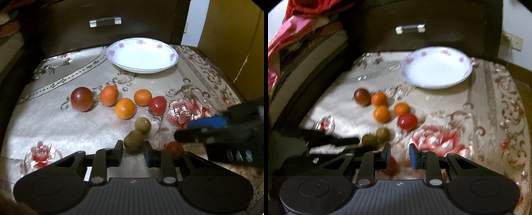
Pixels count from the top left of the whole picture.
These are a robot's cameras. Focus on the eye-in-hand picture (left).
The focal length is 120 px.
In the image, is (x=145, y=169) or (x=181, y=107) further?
(x=181, y=107)

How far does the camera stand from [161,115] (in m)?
0.21

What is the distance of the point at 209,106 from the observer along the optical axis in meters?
0.22

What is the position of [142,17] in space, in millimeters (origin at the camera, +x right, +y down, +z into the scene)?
(31, -291, 284)

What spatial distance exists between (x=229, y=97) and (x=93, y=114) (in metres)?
0.31

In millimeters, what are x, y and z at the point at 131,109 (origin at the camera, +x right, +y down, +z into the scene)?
(-3, -7, 187)

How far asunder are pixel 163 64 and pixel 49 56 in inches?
14.27

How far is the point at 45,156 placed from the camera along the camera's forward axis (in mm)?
149

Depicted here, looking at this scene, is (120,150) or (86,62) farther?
(86,62)

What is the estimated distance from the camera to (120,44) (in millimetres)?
308

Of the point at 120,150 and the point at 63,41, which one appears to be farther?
the point at 63,41

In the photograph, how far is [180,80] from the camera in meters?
0.26

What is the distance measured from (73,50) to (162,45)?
0.27 meters

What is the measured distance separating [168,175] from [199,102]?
20.3 centimetres

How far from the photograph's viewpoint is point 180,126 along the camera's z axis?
19.2cm

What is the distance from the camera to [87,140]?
17.4 centimetres

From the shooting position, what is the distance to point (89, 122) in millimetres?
192

